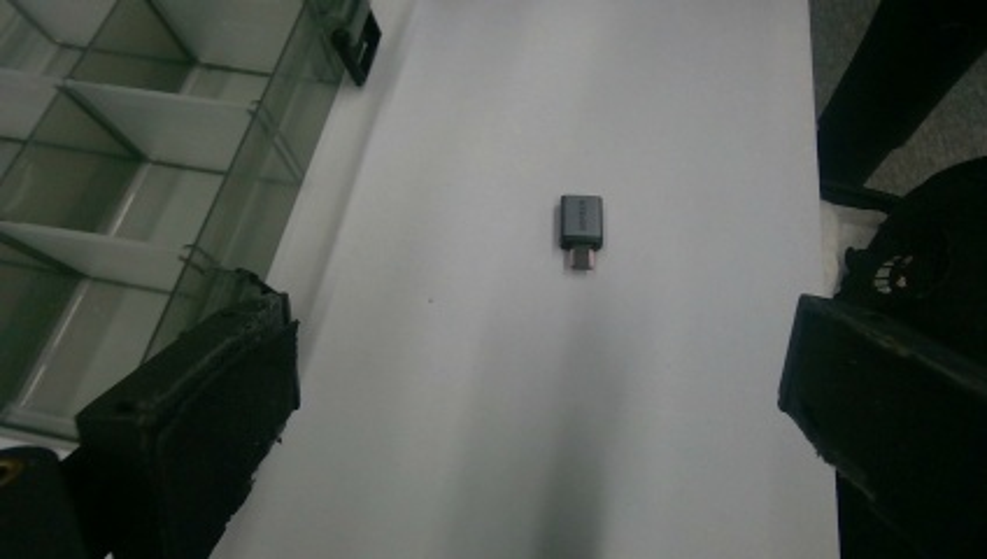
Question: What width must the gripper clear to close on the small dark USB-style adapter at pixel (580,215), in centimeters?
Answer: My estimate is 1.3 cm.

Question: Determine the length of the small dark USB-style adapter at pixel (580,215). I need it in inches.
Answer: Best guess, 1.0 in.

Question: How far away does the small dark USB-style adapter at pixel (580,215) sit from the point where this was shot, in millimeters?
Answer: The depth is 173 mm.

